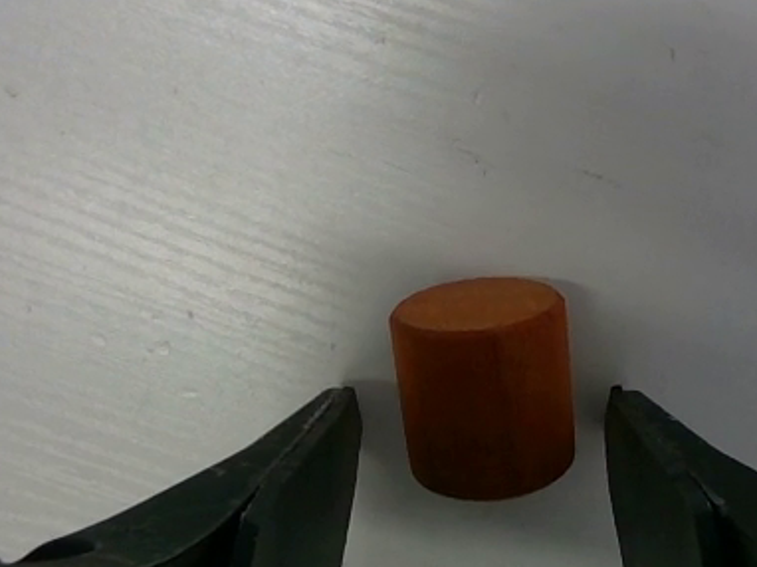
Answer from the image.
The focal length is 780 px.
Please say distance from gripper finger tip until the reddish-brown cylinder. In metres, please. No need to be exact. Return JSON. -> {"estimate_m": 0.03}
